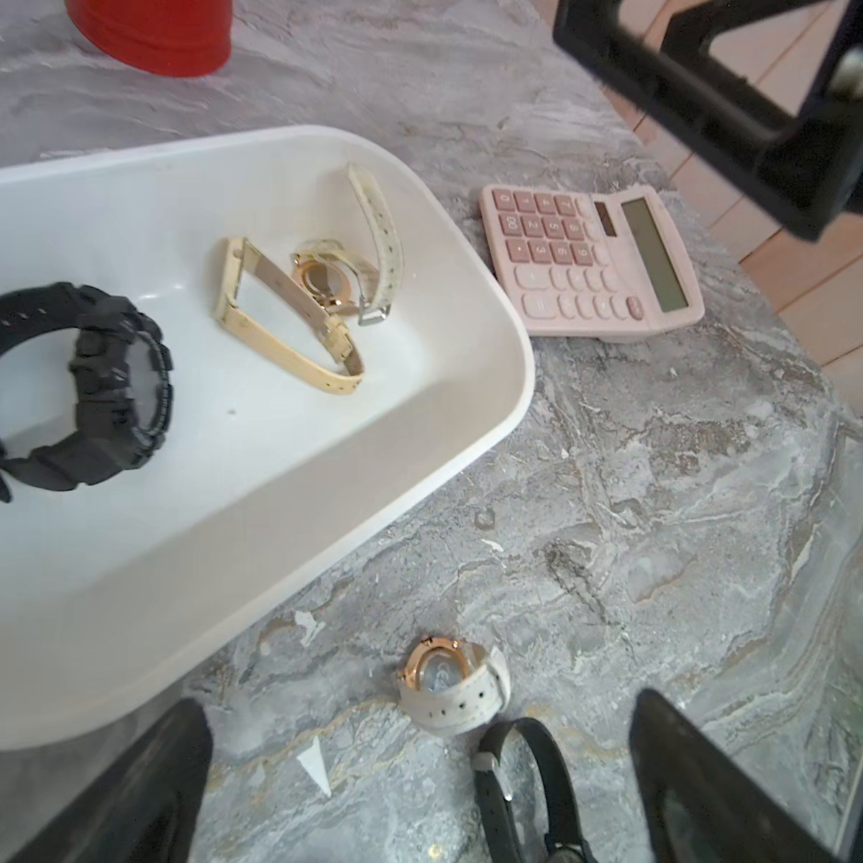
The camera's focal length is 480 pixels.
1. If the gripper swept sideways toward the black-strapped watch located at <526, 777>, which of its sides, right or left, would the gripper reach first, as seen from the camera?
Left
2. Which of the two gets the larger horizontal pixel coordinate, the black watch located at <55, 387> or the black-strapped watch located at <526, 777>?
The black-strapped watch
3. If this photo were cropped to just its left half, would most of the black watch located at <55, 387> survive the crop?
Yes
